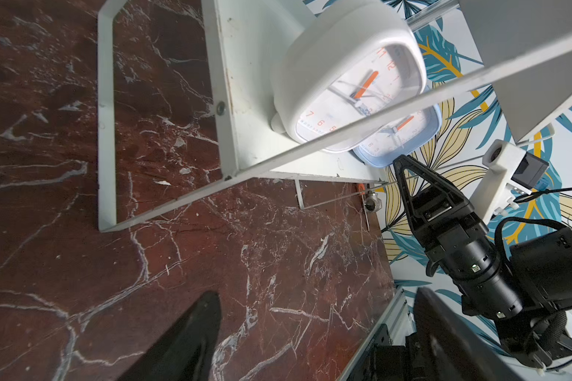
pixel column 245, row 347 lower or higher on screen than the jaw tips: lower
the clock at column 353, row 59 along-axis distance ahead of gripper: 6.9 centimeters
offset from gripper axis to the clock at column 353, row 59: 1.8 centimeters to the right / 7.3 centimeters up
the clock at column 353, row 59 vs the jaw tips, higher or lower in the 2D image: higher
